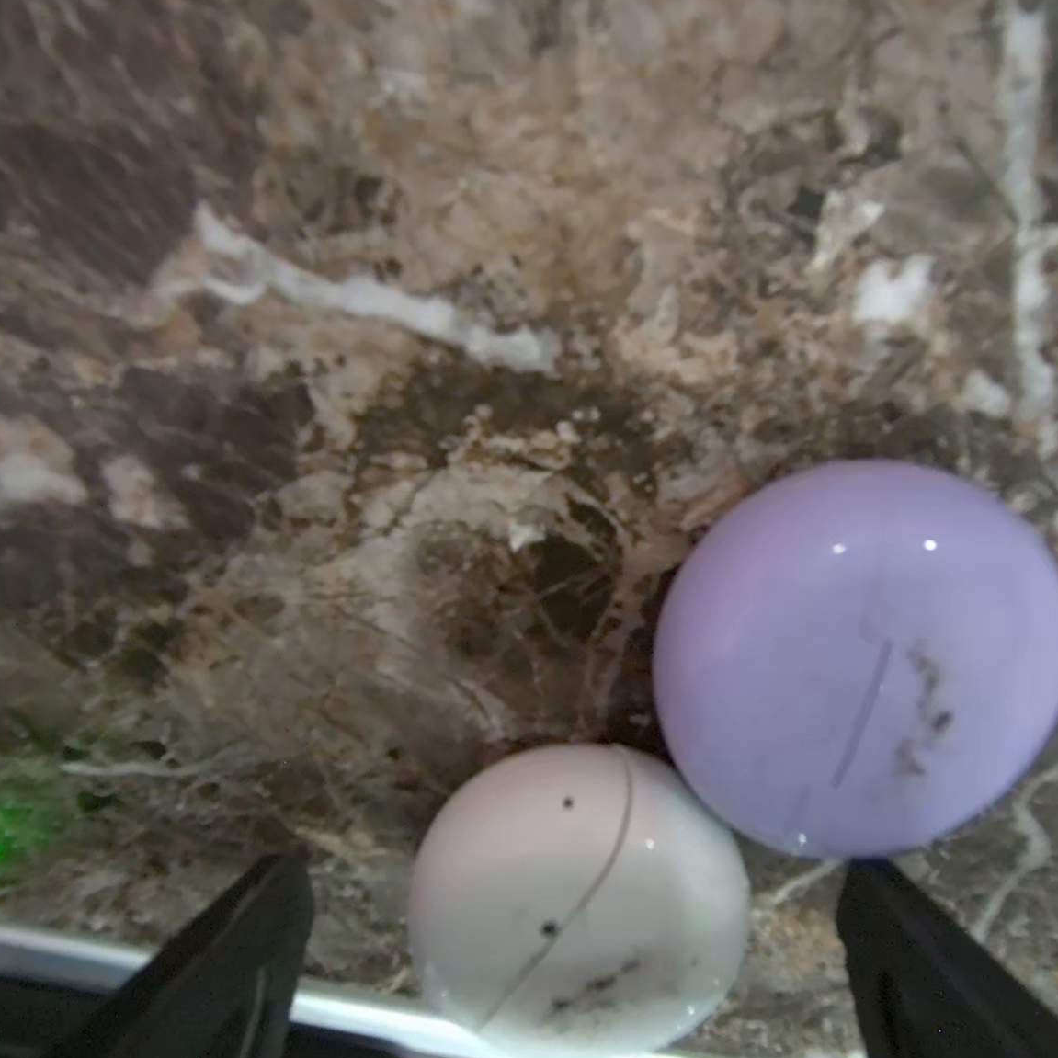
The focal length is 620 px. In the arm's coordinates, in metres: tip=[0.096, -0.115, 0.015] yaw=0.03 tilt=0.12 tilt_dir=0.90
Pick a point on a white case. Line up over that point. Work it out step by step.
White case: at (573, 908)
Spot straight below the gripper: (574, 889)
Gap right in the image: about -0.002 m
Gap up in the image: about 0.012 m, ignoring height (the point only appears below the landing spot because of the viewpoint)
Image right, in the arm's axes = (cos(yaw), sin(yaw)) = (cos(0.03), sin(0.03)) = (1.000, 0.030)
Image up, in the arm's axes = (-sin(yaw), cos(yaw)) = (-0.030, 1.000)
Move = gap right * image right + gap up * image up = -0.002 * (1.000, 0.030) + 0.012 * (-0.030, 1.000) = (-0.002, 0.012) m
New position = tip + move = (0.096, -0.115) + (-0.002, 0.012) = (0.094, -0.103) m
Distance to move = sqrt((-0.002)^2 + 0.012^2) = 0.012 m
Lined up already (within 0.02 m)? 0.012 < 0.02, so yes
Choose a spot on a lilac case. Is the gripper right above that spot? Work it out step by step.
Lilac case: at (861, 659)
Spot straight below the gripper: (574, 889)
Gap right in the image: about 0.029 m
Gap up in the image: about 0.045 m
Image right, in the arm's axes = (cos(yaw), sin(yaw)) = (cos(0.03), sin(0.03)) = (1.000, 0.030)
Image up, in the arm's axes = (-sin(yaw), cos(yaw)) = (-0.030, 1.000)
Move = gap right * image right + gap up * image up = 0.029 * (1.000, 0.030) + 0.045 * (-0.030, 1.000) = (0.028, 0.046) m
New position = tip + move = (0.096, -0.115) + (0.028, 0.046) = (0.124, -0.069) m
Distance to move = sqrt(0.028^2 + 0.046^2) = 0.054 m
Lined up (within 0.02 m)? 0.054 >= 0.02, so no
